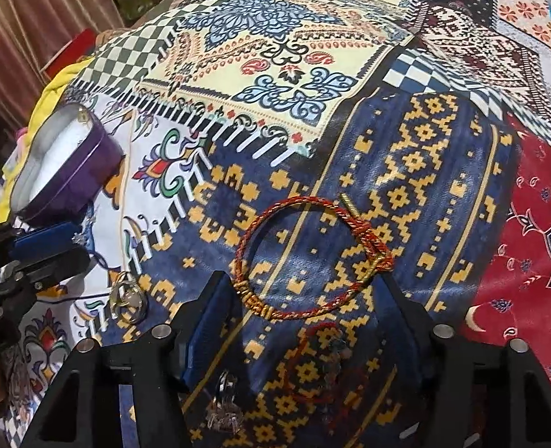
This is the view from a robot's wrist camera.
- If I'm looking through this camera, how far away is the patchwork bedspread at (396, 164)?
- 0.112 metres
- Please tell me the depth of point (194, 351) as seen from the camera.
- 0.076 metres
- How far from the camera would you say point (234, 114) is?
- 0.137 metres
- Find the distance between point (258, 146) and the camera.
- 0.130 metres
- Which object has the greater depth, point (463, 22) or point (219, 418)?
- point (463, 22)
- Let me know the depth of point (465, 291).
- 0.096 metres
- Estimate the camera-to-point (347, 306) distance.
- 0.114 metres
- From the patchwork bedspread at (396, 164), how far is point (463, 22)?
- 0.387 metres
